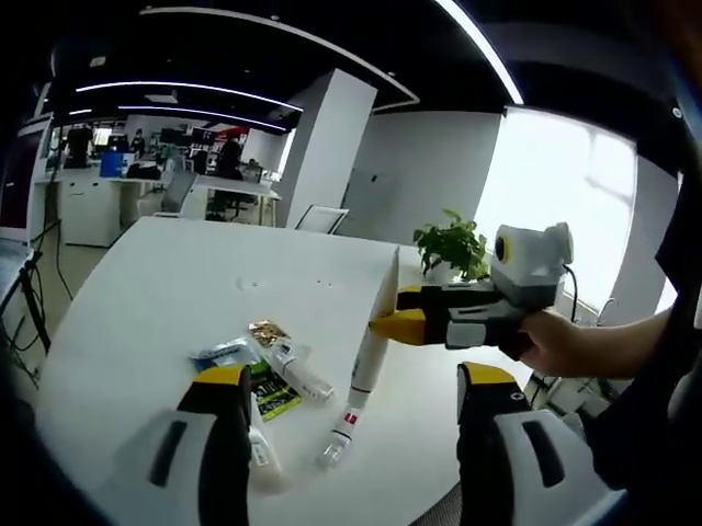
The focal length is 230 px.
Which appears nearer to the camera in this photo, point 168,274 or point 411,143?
point 168,274

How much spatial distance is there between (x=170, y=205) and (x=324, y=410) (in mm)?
2041

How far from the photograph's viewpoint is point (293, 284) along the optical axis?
2.075 feet

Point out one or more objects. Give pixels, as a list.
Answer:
- white table (143, 285)

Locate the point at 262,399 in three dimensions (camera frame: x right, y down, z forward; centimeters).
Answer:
(-13.3, 19.5, 26.8)

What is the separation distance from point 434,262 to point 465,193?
1.85 metres

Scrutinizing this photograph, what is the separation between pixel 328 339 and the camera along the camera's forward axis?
1.504 ft

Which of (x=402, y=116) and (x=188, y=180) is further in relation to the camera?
(x=402, y=116)

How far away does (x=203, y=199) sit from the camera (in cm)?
190.5

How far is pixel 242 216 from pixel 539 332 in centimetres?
384.6

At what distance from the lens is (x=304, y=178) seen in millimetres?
2708

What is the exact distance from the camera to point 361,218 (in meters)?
3.70

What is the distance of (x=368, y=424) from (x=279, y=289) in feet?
1.33

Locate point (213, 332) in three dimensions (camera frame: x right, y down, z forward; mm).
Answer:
(-261, 129, 353)

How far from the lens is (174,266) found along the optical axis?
486mm

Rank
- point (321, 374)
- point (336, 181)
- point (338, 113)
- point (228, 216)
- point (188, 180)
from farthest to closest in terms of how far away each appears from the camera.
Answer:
point (228, 216) > point (336, 181) > point (338, 113) > point (188, 180) > point (321, 374)

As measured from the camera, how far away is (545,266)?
14.4cm

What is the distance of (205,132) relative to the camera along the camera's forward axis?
3518 mm
